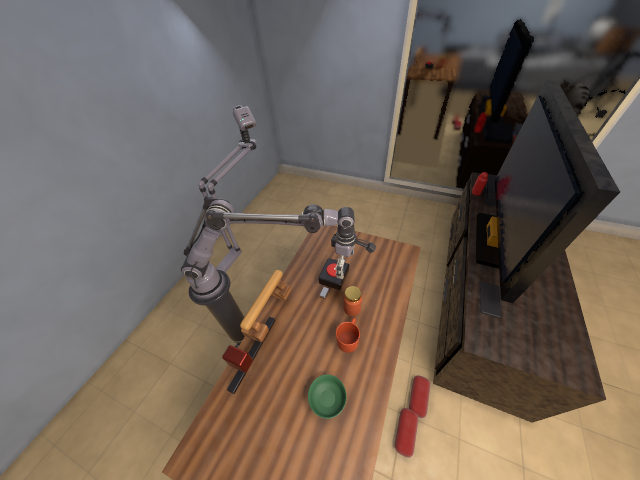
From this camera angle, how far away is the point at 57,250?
139.8 centimetres

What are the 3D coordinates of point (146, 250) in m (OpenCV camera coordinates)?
(-1.264, 0.076, 1.884)

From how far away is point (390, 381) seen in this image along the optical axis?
931 millimetres

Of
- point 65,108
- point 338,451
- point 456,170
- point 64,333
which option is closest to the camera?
point 338,451

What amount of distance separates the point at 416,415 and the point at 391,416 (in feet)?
0.465

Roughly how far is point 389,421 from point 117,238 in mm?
2009

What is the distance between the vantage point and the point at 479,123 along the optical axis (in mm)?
2093

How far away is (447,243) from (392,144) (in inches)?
41.72

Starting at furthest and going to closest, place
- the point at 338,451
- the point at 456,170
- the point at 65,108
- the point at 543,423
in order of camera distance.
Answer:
the point at 456,170 > the point at 543,423 > the point at 65,108 > the point at 338,451

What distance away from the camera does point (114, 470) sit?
1396 mm

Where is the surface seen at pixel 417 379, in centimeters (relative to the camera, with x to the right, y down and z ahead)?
(58.4, 83.6, 155.1)

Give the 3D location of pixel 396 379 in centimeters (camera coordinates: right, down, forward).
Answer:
(47.8, 87.2, 161.7)

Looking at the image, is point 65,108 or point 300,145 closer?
point 65,108

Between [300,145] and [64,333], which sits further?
[300,145]

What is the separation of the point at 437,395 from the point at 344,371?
0.951 meters

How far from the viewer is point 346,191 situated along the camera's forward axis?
2.965 m

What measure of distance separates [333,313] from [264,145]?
7.732 ft

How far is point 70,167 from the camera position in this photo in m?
1.362

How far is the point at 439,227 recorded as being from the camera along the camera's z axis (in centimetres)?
249.0

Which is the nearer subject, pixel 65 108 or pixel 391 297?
pixel 391 297

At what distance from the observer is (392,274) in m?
1.245

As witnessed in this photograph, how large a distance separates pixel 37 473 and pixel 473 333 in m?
2.421

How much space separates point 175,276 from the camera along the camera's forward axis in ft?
7.191
